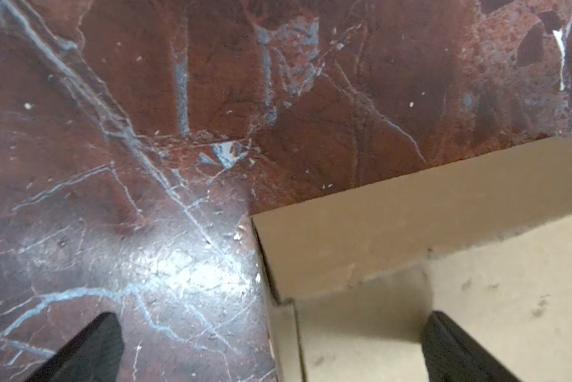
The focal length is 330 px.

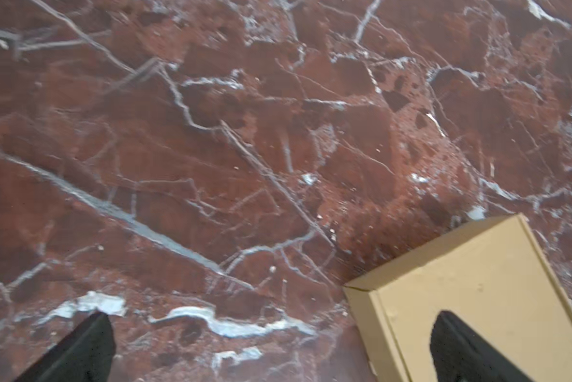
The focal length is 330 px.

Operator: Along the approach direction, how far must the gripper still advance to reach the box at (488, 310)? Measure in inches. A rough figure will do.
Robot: ~4 in
